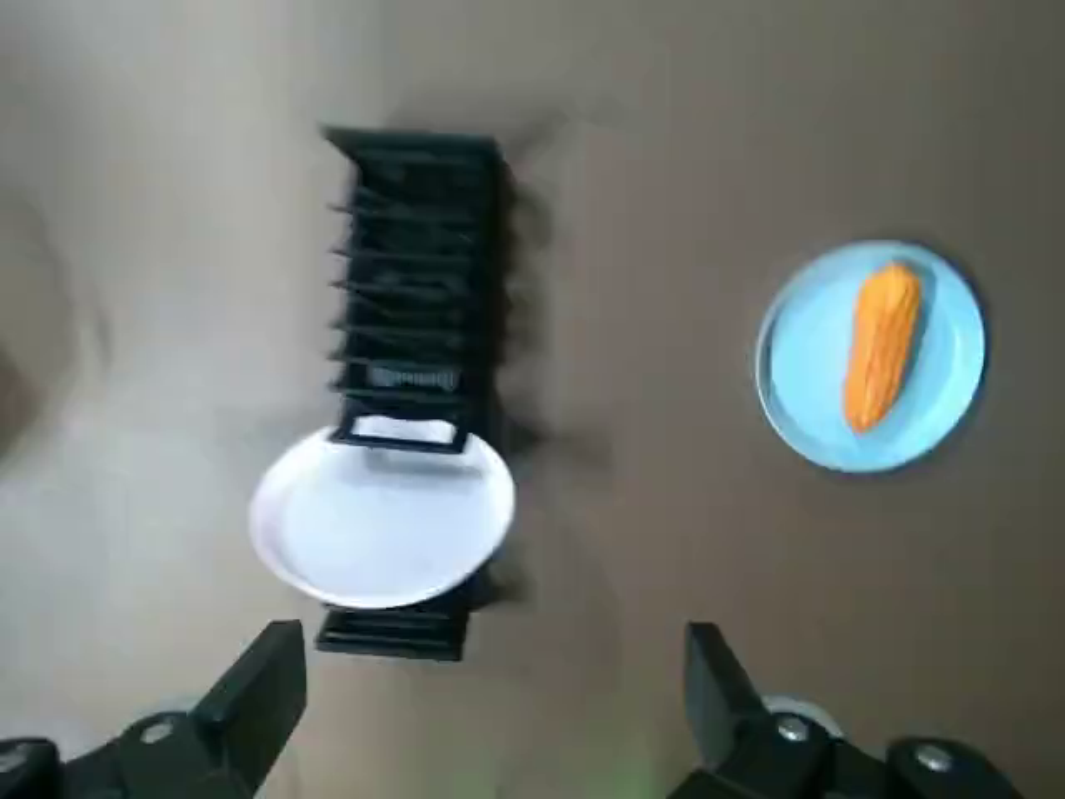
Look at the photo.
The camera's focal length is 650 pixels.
(1) Could you tell me whether the white plate at <363, 528> would fit into a gap 7.5 cm wide?
Solution: No
(2) Would the pale blue round plate at <804, 337> go between two walls 30 cm apart?
Solution: Yes
